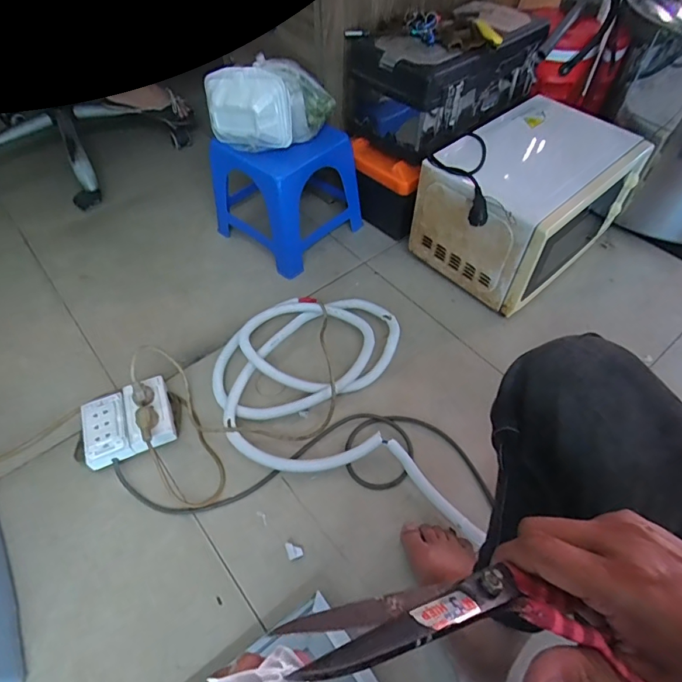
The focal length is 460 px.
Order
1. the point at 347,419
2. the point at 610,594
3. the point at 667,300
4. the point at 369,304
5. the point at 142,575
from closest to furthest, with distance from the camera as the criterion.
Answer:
the point at 610,594
the point at 142,575
the point at 347,419
the point at 369,304
the point at 667,300

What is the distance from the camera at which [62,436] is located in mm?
858

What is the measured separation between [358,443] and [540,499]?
0.40 m

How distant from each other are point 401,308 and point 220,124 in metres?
0.53

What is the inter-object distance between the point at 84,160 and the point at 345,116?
0.72m

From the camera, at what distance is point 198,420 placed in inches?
33.21

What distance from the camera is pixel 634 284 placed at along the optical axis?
1087mm

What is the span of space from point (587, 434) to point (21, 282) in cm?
121.5

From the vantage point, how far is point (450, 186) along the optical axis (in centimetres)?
89.9

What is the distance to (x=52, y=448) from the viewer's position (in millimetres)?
841

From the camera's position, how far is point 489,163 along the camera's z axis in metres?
1.29

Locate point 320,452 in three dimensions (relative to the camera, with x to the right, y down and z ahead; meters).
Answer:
(-0.035, 0.194, 0.798)

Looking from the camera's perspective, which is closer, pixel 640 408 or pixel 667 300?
pixel 640 408

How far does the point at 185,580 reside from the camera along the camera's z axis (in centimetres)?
69.6

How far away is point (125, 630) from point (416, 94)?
1.04m

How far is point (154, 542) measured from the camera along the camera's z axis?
726mm

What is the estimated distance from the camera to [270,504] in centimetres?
74.9

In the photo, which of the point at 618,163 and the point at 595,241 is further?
the point at 595,241

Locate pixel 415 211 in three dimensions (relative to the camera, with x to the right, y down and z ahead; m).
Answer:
(0.168, -0.292, 1.019)

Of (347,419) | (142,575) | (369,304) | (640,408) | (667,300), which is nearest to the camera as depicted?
(640,408)

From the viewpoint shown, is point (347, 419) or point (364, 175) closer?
point (347, 419)

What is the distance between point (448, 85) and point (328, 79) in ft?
0.91

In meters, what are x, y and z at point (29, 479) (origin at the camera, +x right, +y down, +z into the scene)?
(-0.532, 0.237, 0.800)
